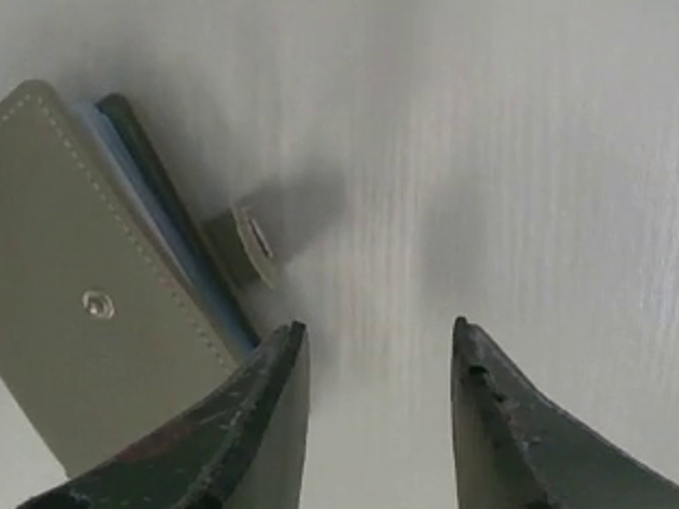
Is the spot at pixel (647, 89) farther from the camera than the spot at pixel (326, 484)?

No.

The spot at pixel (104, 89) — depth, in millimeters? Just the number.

233

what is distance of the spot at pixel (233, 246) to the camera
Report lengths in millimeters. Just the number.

228

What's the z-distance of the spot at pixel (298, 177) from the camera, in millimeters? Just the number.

224

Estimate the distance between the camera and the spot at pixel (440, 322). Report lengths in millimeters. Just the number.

223

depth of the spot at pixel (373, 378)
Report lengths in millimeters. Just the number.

231

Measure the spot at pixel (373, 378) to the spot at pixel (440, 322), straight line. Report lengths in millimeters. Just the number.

25

